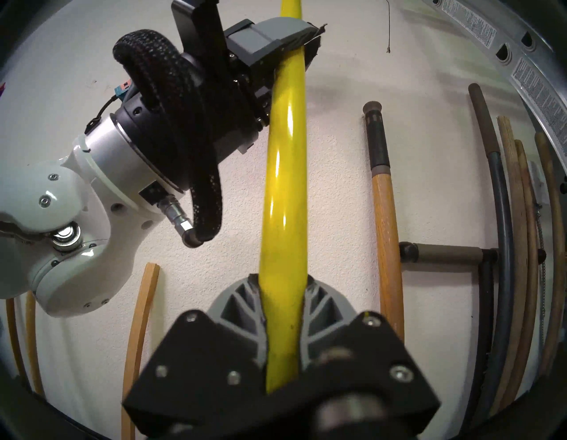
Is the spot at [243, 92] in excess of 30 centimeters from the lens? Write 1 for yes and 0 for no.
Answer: 0
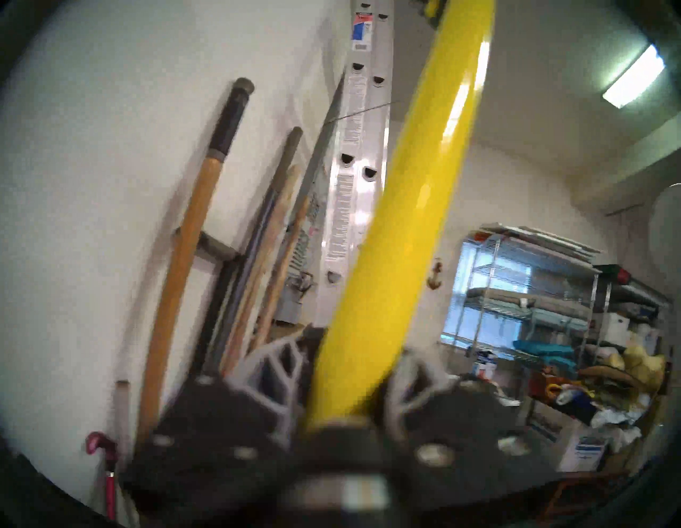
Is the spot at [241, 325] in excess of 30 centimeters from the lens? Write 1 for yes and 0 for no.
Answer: 1
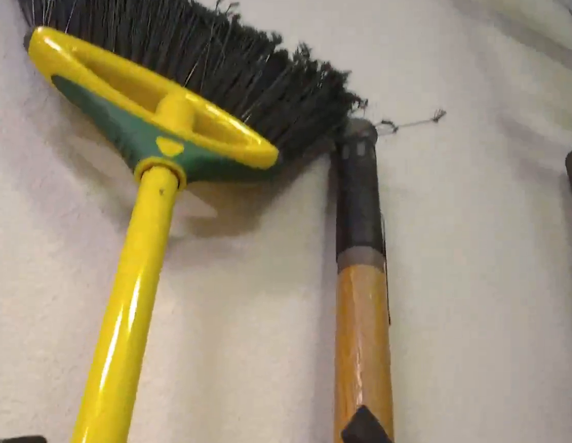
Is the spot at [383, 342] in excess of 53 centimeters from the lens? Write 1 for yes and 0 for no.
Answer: 0
